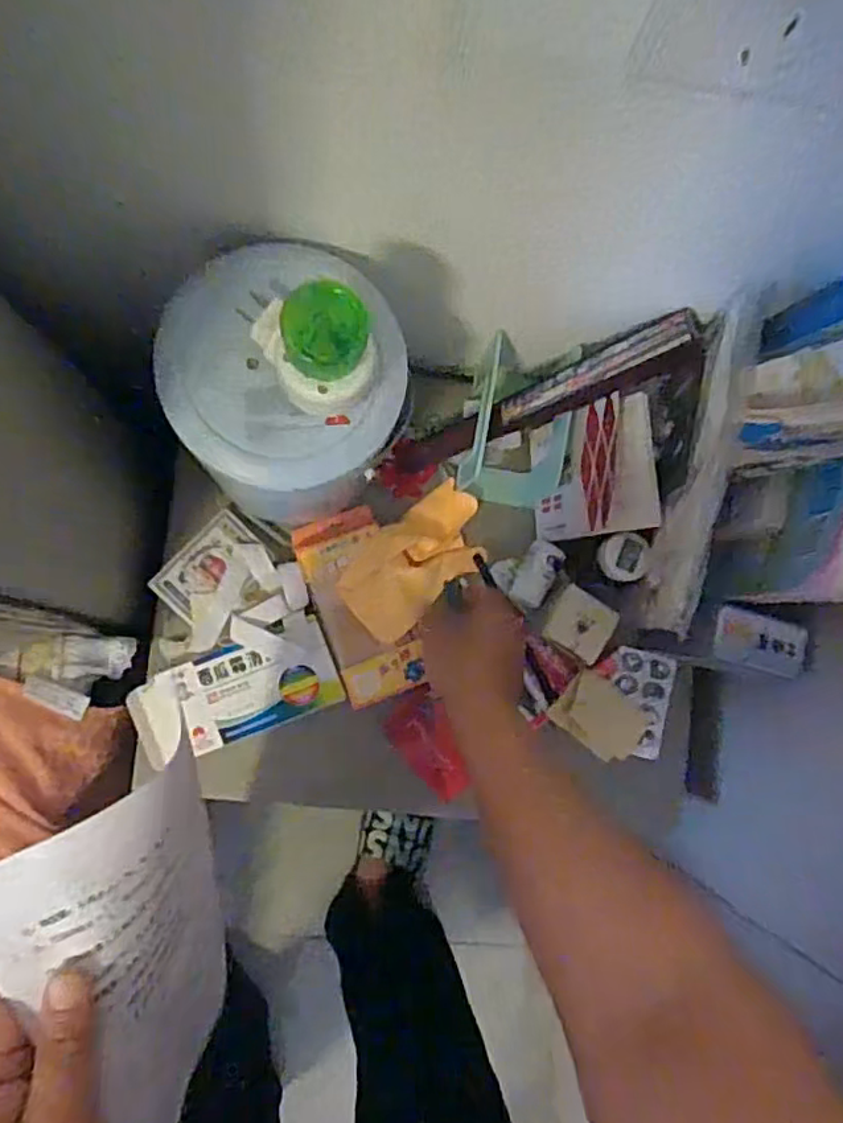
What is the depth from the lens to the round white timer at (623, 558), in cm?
60.5
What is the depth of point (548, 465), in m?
0.616
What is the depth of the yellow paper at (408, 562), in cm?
65.2
